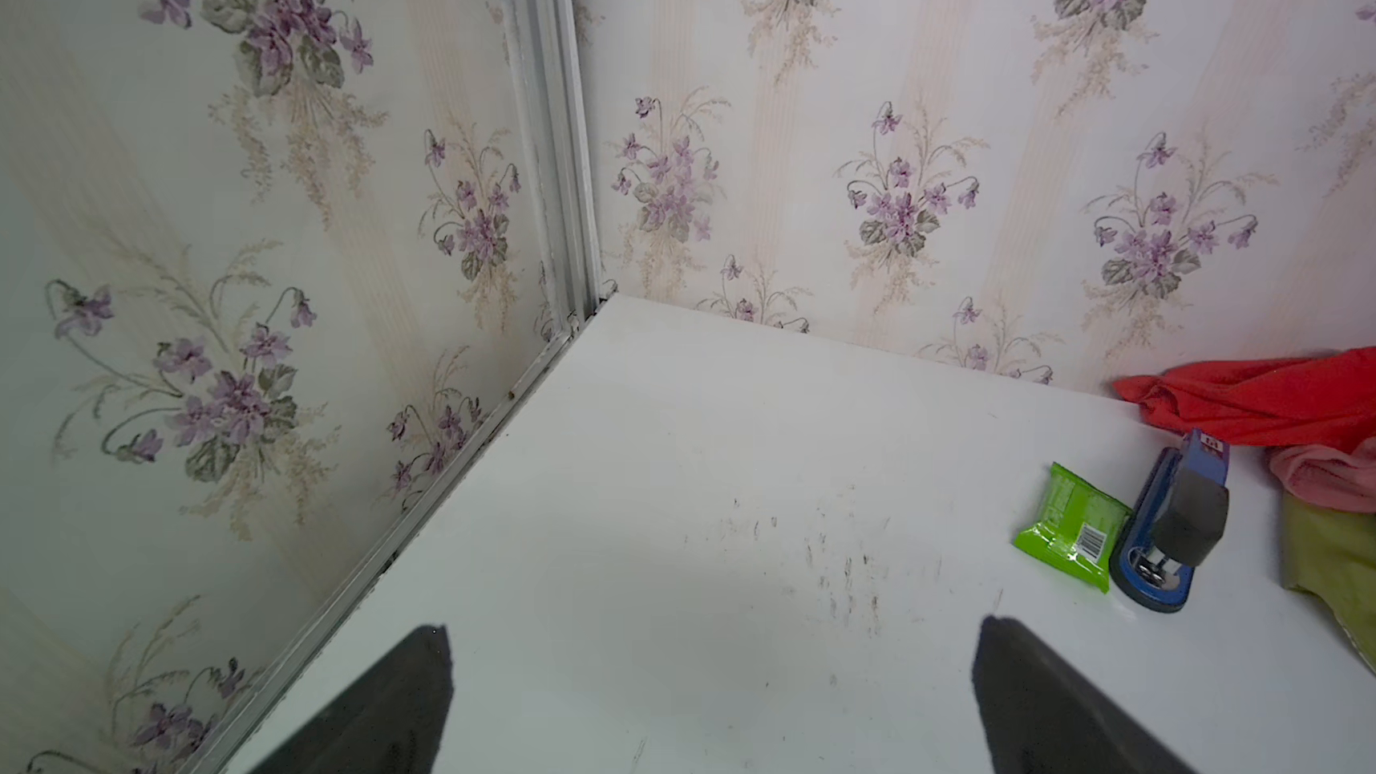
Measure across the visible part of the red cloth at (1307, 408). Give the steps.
True span ≈ 6.3 cm
Opposite edges: (1303, 359), (1311, 443)
Span in the image = √((1311 - 1303)² + (443 - 359)²) = 84 px
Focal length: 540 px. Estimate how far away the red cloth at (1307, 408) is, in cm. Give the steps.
Distance from the camera = focal length × true span / span in the image = 540 × 6.3 / 84 = 40.5 cm
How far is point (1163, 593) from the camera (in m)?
0.33
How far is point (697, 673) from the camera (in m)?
0.30
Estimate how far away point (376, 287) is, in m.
0.37
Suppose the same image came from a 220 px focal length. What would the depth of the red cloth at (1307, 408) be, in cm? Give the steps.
Distance from the camera = focal length × true span / span in the image = 220 × 6.3 / 84 = 16.5 cm
